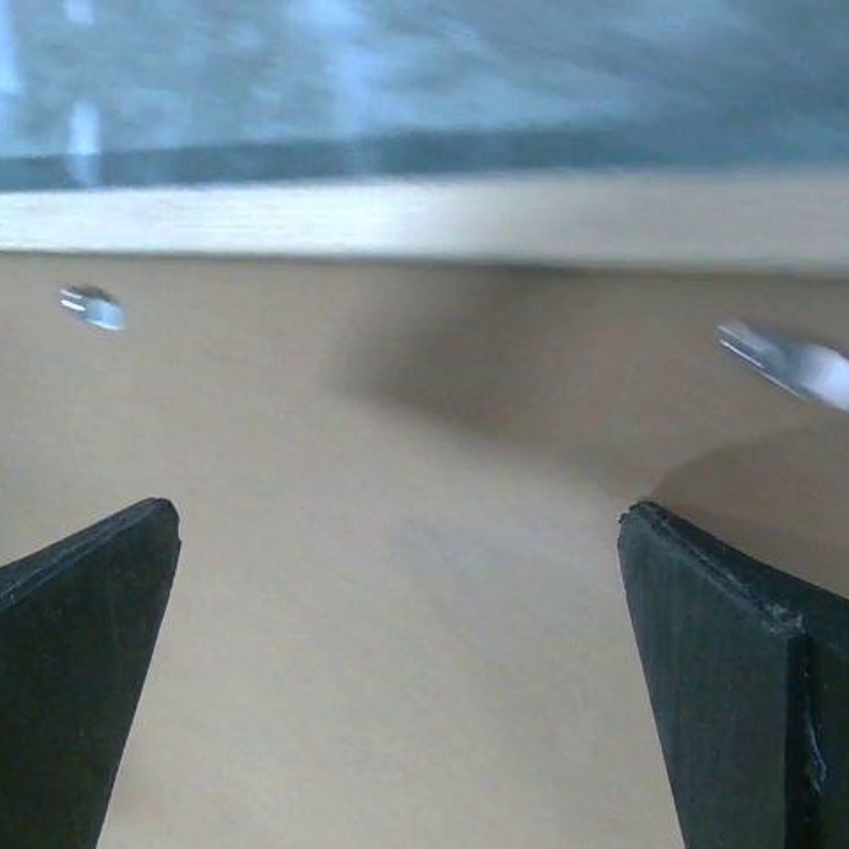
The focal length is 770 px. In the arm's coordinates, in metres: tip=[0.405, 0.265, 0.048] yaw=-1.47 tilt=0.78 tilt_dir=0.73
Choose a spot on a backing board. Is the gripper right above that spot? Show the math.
Backing board: pixel (409, 460)
Going straight down, the gripper lands at: (466, 476)
Gap right in the picture ≈ -0.015 m
Gap up in the picture ≈ 0.002 m
Picture right, in the arm's axes = (cos(yaw), sin(yaw)) = (cos(-1.47), sin(-1.47)) = (0.101, -0.995)
Picture up, in the arm's axes = (-sin(yaw), cos(yaw)) = (0.995, 0.101)
Move = gap right · picture right + gap up · picture up = -0.015 · (0.101, -0.995) + 0.002 · (0.995, 0.101) = (0.000, 0.015) m
Target = tip + move = (0.405, 0.265) + (0.000, 0.015) = (0.405, 0.280) m
Distance to move = √(0.000² + 0.015²) = 0.015 m
Lined up (within 0.02 m)? 0.015 < 0.02, so yes
